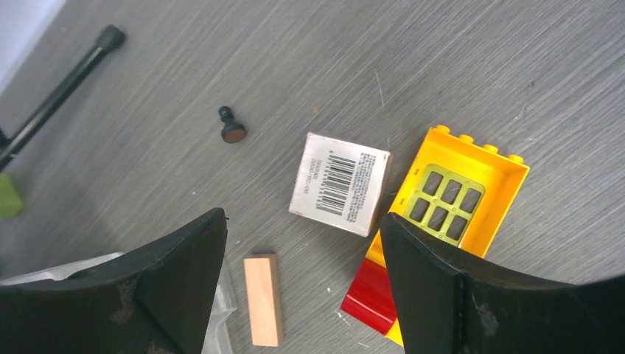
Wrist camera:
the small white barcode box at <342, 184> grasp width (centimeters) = 5.7
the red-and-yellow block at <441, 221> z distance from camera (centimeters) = 23.4
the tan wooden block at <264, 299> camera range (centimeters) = 26.5
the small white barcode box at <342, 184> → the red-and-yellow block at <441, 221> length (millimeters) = 85
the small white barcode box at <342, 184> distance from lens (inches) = 8.3
